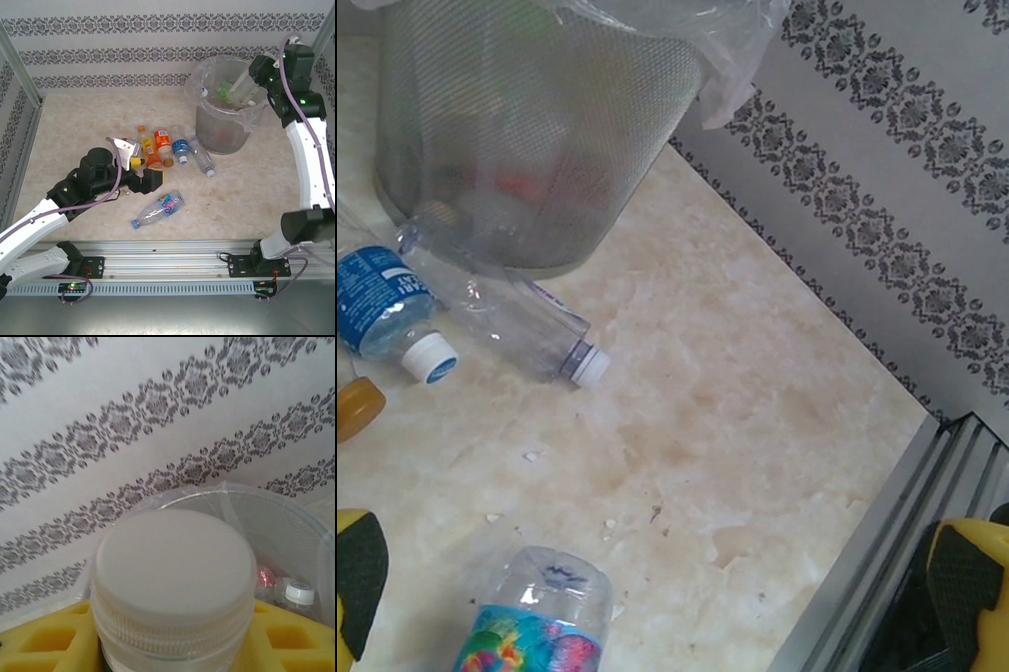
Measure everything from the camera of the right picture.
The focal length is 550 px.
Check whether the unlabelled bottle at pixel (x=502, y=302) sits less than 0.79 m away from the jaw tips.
Yes

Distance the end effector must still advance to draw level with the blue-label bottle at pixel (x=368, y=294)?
About 0.244 m

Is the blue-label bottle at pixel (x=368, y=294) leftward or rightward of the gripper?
Left

